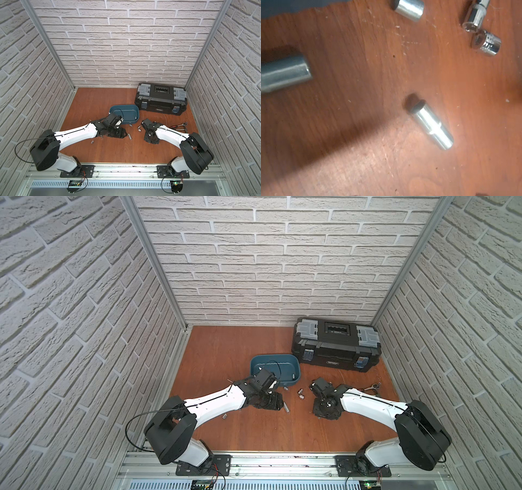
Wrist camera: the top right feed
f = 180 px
Question: Depth reading at the knurled chrome socket near x=475, y=12?
Answer: 14.9 cm

Question: How far does the squat chrome socket near x=487, y=43 lie from the point of view of this shot?
Answer: 15.3 cm

Question: Distance of the spot at pixel x=342, y=135 relative to the squat chrome socket near x=487, y=43?
Answer: 14.8 cm

Question: Please report the distance between the lens and the stubby socket near x=409, y=3.
Answer: 13.2 cm

Question: From the camera's point of view, is the stepped socket near x=432, y=124 more than 7 cm away? (Y/N)
Answer: Y

Question: How far from the camera would you say the spot at pixel x=342, y=135 is?
Answer: 14.3 cm

